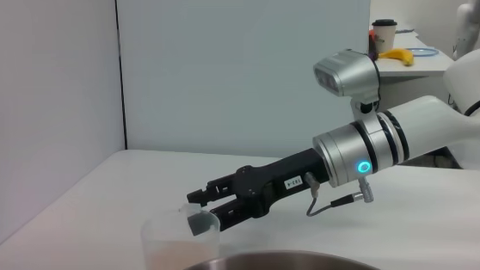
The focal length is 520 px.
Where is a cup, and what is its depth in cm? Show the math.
Pixel: (171, 249)
Endpoints: (143, 255), (218, 221)
Size in pixels = √((218 - 143)² + (255 - 221)²) = 82 px
Real size ≈ 7.4 cm
Depth = focal length × real size / size in pixels = 520 × 7.4 / 82 = 46.9 cm
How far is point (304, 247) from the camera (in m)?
0.58
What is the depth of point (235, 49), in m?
0.84
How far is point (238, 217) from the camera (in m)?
0.53
